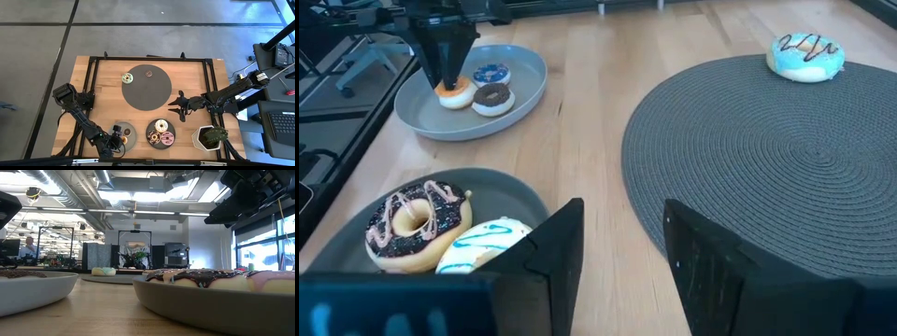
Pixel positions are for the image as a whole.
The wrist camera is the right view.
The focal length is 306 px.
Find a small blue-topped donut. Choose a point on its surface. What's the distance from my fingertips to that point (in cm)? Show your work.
Where the fingertips would meet: at (626, 219), depth ≈ 10.9 cm
Small blue-topped donut: at (490, 72), depth ≈ 40.2 cm
Ahead = object depth − fingertip depth = 40.2 − 10.9 = 29.3 cm
Right of the fingertips ≈ -15.2 cm
Down from the fingertips ≈ -14.5 cm
Straight-line distance = √(ahead² + right² + down²) = √(29.3² + (-15.2)² + (-14.5)²) = 36.1 cm
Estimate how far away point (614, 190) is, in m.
0.28
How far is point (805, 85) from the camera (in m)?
0.36
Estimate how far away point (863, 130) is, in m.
0.30
